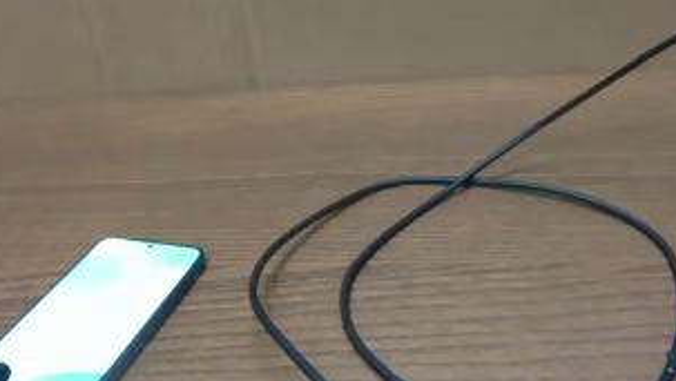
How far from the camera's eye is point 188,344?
0.38 metres

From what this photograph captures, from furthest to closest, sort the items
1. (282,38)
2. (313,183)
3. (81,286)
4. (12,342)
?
1. (282,38)
2. (313,183)
3. (81,286)
4. (12,342)

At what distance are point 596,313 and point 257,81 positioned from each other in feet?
1.28

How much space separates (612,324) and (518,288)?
0.164ft

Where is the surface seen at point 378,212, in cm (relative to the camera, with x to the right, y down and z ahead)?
(2.5, 1.3, 46.2)

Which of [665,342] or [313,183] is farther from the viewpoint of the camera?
[313,183]

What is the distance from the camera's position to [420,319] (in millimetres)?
378

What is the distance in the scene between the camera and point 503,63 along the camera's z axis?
616 millimetres

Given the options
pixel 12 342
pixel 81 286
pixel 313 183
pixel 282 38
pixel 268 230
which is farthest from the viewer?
pixel 282 38

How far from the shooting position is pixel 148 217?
490 millimetres

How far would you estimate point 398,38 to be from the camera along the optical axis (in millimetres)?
617

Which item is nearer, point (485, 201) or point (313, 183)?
point (485, 201)

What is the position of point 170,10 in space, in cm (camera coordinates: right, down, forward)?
(-15.0, -16.2, 63.4)

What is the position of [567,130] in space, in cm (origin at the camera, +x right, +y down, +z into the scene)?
(16.7, -4.5, 52.5)

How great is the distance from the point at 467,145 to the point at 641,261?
0.529 feet

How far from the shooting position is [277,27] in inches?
24.75

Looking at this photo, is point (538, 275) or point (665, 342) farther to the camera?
point (538, 275)

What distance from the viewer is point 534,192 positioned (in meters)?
0.46

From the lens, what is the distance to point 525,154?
0.51 meters

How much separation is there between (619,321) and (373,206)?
0.17 m

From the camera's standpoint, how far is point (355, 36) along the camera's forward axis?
0.62 metres

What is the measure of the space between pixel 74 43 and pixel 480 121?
0.38 metres

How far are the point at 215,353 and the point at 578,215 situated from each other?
8.86 inches
